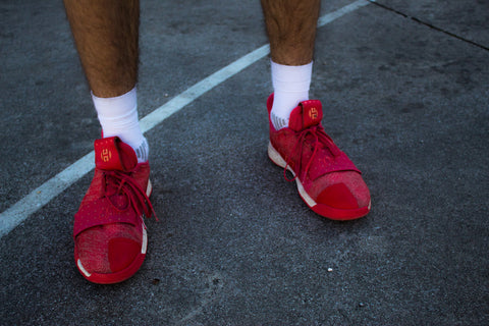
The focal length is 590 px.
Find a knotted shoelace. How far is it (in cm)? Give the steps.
Pixel: (315, 145)
Edges: (283, 176), (325, 132)
Apparent size = √((325 − 283)² + (176 − 132)²) = 61 px
Real size ≈ 10.4 cm
Distance = focal length × real size / apparent size = 590 × 10.4 / 61 = 100.6 cm
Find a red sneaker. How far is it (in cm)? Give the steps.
Pixel: (113, 215)
Edges: (104, 283), (121, 142)
Apparent size = √((121 − 104)² + (283 − 142)²) = 142 px
Real size ≈ 22.0 cm
Distance = focal length × real size / apparent size = 590 × 22.0 / 142 = 91.4 cm
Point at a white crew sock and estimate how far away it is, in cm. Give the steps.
Pixel: (122, 121)
Edges: (93, 94), (147, 160)
Apparent size = √((147 − 93)² + (160 − 94)²) = 85 px
Real size ≈ 13.7 cm
Distance = focal length × real size / apparent size = 590 × 13.7 / 85 = 95.1 cm
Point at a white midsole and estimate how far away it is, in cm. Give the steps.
Pixel: (283, 165)
Edges: (268, 143), (313, 206)
Apparent size = √((313 − 268)² + (206 − 143)²) = 77 px
Real size ≈ 14.5 cm
Distance = focal length × real size / apparent size = 590 × 14.5 / 77 = 111.1 cm
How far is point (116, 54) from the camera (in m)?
0.894
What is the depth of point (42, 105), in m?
1.328
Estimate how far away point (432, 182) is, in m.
1.059
